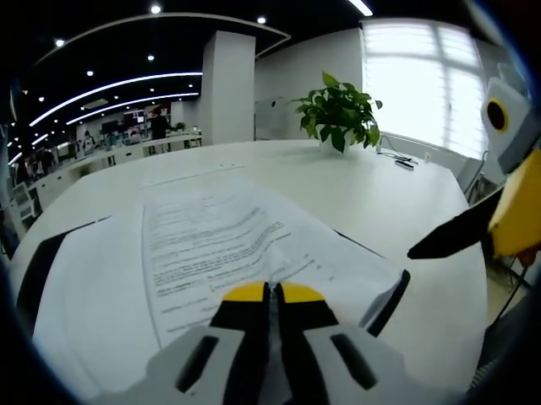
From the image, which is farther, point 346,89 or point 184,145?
point 184,145

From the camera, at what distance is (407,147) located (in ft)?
5.142

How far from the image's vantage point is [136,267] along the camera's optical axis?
120 mm

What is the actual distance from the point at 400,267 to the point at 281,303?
13.7cm

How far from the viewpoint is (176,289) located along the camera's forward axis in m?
0.107

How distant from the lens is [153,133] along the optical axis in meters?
3.250

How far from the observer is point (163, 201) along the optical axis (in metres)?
0.244

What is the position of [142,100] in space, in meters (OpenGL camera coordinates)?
(-4.630, 3.620, -4.271)

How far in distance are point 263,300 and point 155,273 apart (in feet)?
0.335

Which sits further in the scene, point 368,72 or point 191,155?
point 368,72

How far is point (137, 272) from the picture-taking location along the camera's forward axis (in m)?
0.114

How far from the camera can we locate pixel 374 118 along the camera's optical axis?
0.602 meters

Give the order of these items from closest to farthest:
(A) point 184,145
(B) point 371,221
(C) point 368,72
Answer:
(B) point 371,221
(C) point 368,72
(A) point 184,145

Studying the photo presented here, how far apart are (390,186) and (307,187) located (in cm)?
22.9

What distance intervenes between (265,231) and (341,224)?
9.9 centimetres

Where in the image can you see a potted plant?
(339,110)

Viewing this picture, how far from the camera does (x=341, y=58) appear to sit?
1.841 meters

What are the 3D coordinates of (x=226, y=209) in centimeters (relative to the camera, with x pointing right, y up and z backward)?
(-5.9, -0.9, -22.7)
